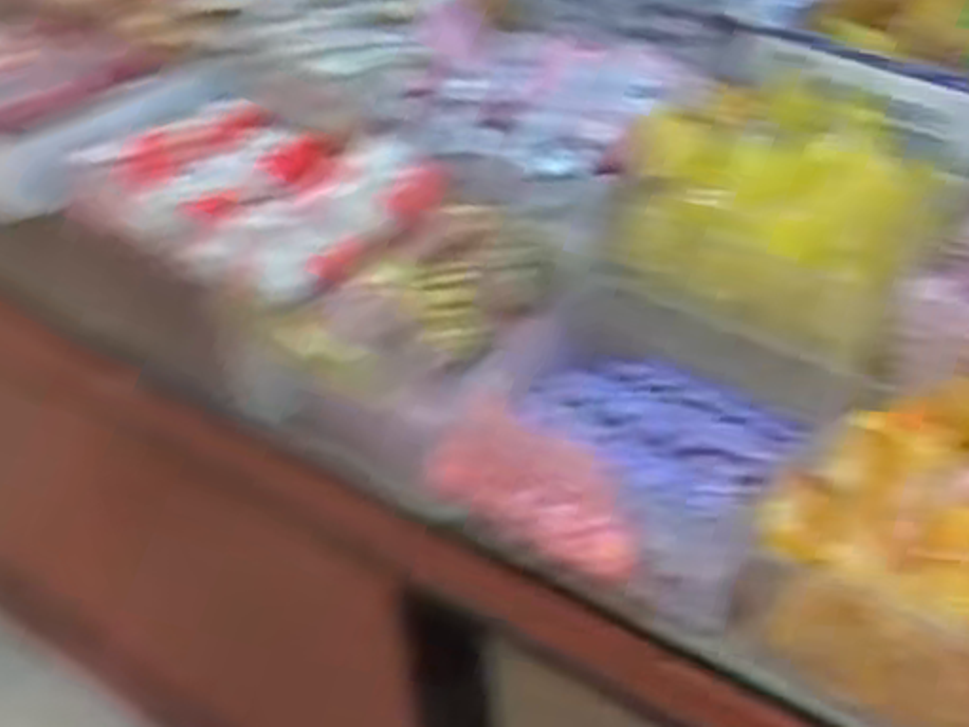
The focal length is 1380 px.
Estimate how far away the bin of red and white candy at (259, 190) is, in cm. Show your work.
Opposite edges: (78, 156), (399, 239)
True size: about 32.3 cm
Apparent size = sqrt((399 - 78)^2 + (239 - 156)^2) = 332 px
Depth = focal length * true size / apparent size = 1380 * 32.3 / 332 = 134.3 cm
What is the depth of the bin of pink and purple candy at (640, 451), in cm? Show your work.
Opposite edges: (453, 411), (746, 551)
True size: about 28.0 cm
Apparent size = sqrt((746 - 453)^2 + (551 - 411)^2) = 325 px
Depth = focal length * true size / apparent size = 1380 * 28.0 / 325 = 118.9 cm
